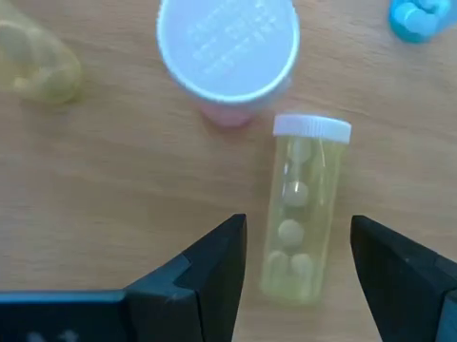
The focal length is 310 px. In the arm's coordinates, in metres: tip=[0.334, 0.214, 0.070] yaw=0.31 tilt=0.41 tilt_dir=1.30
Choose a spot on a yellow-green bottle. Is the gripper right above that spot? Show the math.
Yellow-green bottle: at (300, 214)
Spot straight below the gripper: (297, 225)
Error right in the picture ≈ 0.001 m
Error up in the picture ≈ 0.004 m
Picture right, in the arm's axes = (cos(yaw), sin(yaw)) = (cos(0.31), sin(0.31)) = (0.952, 0.305)
Picture up, in the arm's axes = (-sin(yaw), cos(yaw)) = (-0.305, 0.952)
Move = error right * picture right + error up * picture up = 0.001 * (0.952, 0.305) + 0.004 * (-0.305, 0.952) = (0.000, 0.004) m
New position = tip + move = (0.334, 0.214) + (0.000, 0.004) = (0.334, 0.218) m
Distance to move = sqrt(0.000^2 + 0.004^2) = 0.004 m
Lined up (within 0.02 m)? 0.004 < 0.02, so yes
